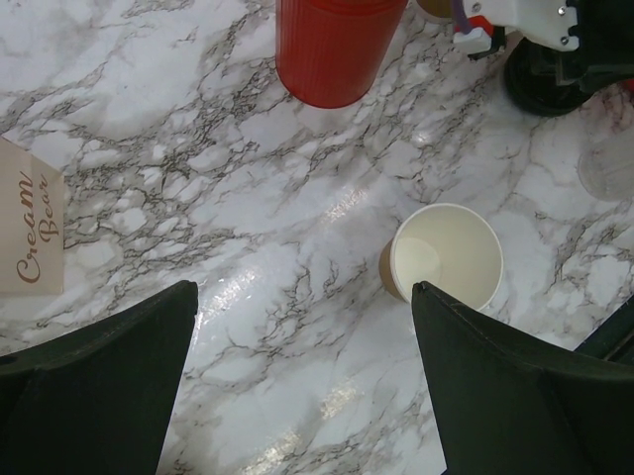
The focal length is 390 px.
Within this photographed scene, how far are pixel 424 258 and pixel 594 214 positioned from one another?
0.647ft

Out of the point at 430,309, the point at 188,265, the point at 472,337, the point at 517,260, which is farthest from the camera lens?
the point at 517,260

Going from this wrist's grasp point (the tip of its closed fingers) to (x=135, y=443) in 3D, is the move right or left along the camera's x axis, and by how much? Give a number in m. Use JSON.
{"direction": "left", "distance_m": 0.042}

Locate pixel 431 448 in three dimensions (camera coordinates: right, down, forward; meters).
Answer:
(0.103, 0.191, 0.356)

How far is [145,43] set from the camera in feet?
1.26

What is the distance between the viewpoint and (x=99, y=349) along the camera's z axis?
0.09 metres

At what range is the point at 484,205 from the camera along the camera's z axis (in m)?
0.40

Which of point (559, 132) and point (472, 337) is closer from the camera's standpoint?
point (472, 337)

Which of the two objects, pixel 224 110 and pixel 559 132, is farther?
pixel 559 132

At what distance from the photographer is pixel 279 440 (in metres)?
0.34

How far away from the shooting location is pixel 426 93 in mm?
407

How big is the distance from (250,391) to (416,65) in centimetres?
36.7

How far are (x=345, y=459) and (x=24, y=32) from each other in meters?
0.51

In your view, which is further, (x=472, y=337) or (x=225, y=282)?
(x=225, y=282)

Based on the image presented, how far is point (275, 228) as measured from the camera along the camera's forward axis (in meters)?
0.37

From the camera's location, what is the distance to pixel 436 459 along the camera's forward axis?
35.5 cm

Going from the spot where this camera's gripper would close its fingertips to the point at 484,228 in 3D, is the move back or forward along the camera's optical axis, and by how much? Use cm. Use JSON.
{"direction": "forward", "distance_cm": 14.8}

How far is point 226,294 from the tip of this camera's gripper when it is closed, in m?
0.22

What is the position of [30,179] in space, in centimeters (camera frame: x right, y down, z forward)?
(-22.8, -4.9, 30.2)

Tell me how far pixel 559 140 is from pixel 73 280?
50.5 centimetres

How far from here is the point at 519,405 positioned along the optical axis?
7.1 cm

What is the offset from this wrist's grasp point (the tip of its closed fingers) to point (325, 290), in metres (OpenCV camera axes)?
(0.012, 0.027, 0.218)

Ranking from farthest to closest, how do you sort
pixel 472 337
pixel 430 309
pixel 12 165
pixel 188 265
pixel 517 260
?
1. pixel 517 260
2. pixel 188 265
3. pixel 12 165
4. pixel 430 309
5. pixel 472 337

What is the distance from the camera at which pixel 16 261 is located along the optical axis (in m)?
0.28

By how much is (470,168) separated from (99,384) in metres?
0.39

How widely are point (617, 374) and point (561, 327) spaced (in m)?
0.38

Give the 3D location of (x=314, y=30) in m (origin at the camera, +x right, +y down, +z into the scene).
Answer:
(-0.004, -0.157, 0.285)
